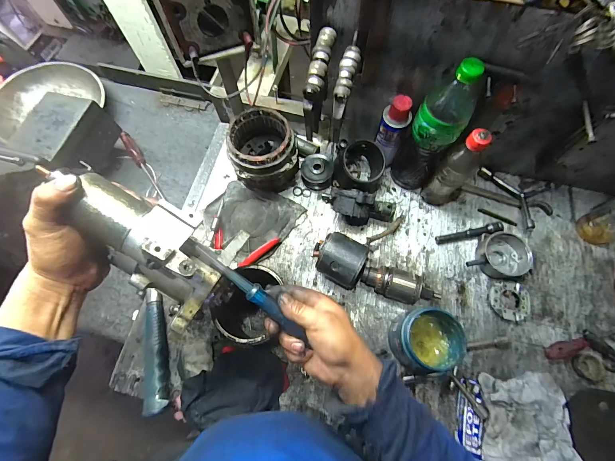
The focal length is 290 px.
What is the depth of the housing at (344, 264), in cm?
52.4
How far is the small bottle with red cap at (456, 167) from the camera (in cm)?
51.9
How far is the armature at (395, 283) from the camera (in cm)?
51.8
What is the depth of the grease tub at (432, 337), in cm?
46.1
